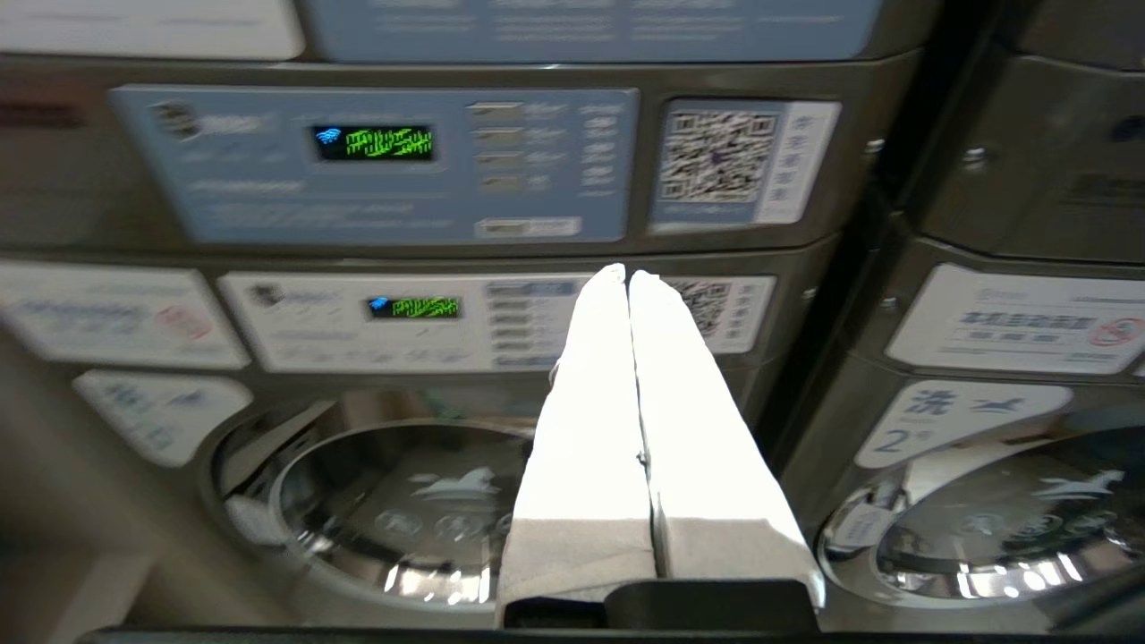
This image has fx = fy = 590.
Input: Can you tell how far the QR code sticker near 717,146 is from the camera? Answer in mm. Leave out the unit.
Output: 358
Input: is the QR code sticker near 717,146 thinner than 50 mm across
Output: No.
